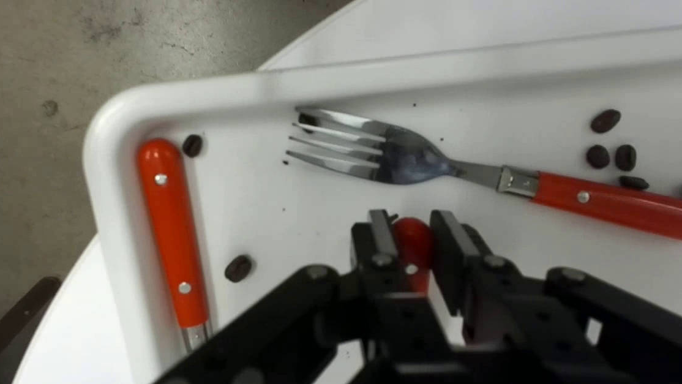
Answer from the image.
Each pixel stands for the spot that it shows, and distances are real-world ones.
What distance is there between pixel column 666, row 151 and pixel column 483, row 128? 8.1 cm.
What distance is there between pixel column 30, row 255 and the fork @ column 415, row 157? 108.1 cm.
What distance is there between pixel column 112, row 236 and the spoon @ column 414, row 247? 11.6 cm.
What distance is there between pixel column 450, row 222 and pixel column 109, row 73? 93.0 cm.
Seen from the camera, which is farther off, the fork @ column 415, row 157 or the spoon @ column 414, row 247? The fork.
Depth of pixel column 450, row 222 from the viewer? 15.8 cm.
